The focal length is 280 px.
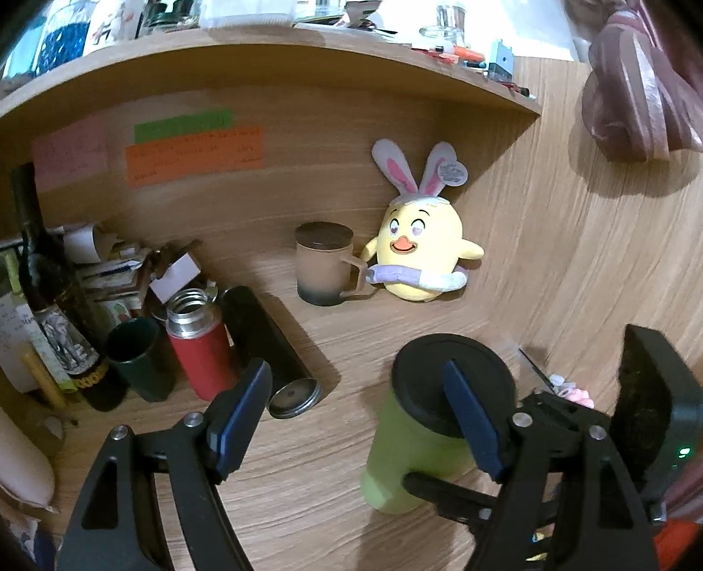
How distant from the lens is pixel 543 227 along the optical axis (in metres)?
0.33

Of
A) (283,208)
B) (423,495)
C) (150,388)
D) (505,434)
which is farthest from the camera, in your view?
(283,208)

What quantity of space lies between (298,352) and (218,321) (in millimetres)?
146

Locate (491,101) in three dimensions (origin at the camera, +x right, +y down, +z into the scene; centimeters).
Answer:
(18.7, -25.0, 28.8)

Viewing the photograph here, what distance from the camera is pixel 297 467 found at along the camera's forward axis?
0.767 ft

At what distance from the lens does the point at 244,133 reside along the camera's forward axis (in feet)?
1.12

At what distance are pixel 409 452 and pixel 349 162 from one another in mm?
435

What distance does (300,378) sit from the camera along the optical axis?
0.879 feet

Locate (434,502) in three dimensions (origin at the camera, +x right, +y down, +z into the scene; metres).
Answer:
(0.042, 0.111, 0.109)

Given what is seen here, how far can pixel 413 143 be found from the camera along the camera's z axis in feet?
1.54

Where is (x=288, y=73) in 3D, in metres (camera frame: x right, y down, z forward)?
(-0.073, -0.242, 0.250)

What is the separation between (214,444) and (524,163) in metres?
0.46

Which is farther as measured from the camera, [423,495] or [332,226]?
[332,226]

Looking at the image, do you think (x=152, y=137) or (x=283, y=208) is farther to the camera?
(x=283, y=208)

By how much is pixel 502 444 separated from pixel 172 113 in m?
0.45

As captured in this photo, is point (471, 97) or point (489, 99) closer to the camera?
point (489, 99)

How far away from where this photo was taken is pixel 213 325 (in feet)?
0.80

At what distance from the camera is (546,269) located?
340 millimetres

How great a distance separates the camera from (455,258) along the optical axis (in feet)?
1.41

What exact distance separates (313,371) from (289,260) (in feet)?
0.71

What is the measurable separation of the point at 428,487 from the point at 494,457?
2.96 inches

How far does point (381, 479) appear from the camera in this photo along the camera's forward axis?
158 mm

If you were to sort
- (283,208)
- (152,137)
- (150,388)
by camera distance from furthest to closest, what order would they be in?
1. (283,208)
2. (152,137)
3. (150,388)
